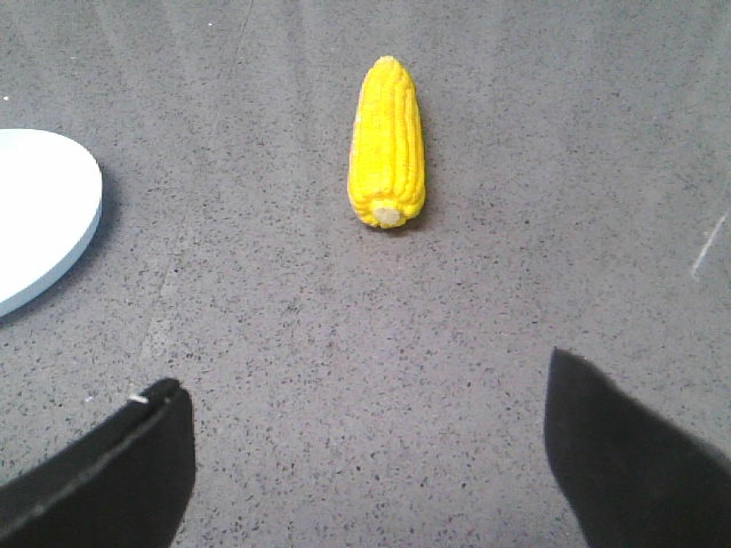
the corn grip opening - 5 cm
